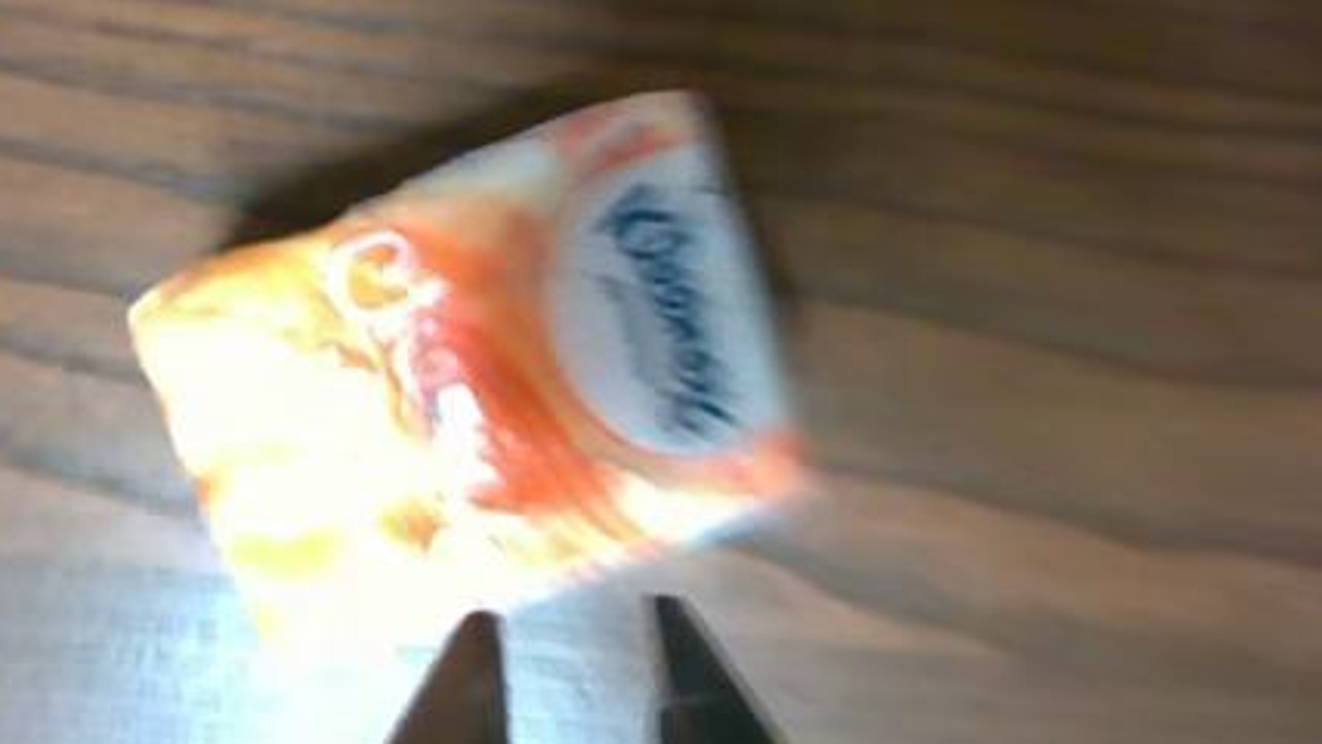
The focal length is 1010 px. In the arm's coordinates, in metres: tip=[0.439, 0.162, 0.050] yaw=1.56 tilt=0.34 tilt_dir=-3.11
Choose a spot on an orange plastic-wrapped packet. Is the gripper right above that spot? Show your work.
Orange plastic-wrapped packet: at (471, 375)
Where the gripper would land: (550, 592)
Error right in the picture ≈ -0.009 m
Error up in the picture ≈ 0.027 m
Picture right, in the arm's axes = (cos(yaw), sin(yaw)) = (cos(1.56), sin(1.56)) = (0.011, 1.000)
Picture up, in the arm's axes = (-sin(yaw), cos(yaw)) = (-1.000, 0.011)
Move = error right × picture right + error up × picture up = -0.009 × (0.011, 1.000) + 0.027 × (-1.000, 0.011) = (-0.027, -0.009) m
New position = tip + move = (0.439, 0.162) + (-0.027, -0.009) = (0.412, 0.153) m
Distance to move = √((-0.027)² + (-0.009)²) = 0.028 m
Lined up (within 0.02 m)? 0.028 ≥ 0.02, so no
